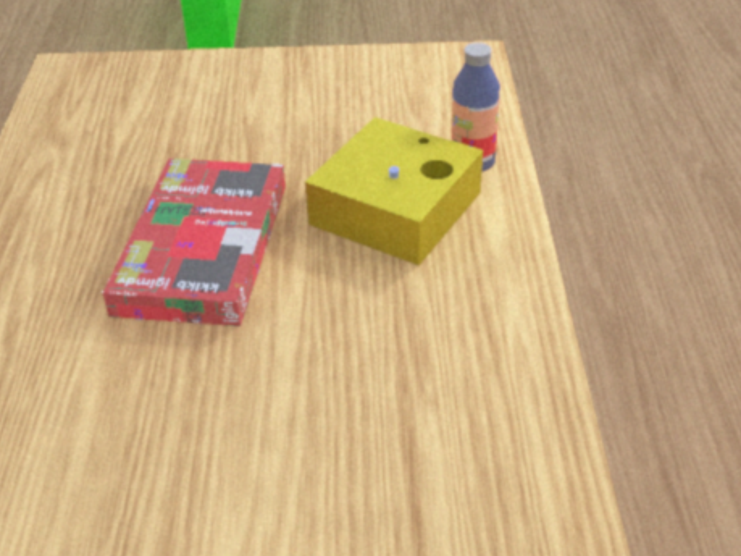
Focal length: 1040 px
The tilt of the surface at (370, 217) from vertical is 0°.
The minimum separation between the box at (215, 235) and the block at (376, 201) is 38 mm.
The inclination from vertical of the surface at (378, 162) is 90°.
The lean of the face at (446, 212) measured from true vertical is 0°.
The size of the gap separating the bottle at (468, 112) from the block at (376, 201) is 27 mm.
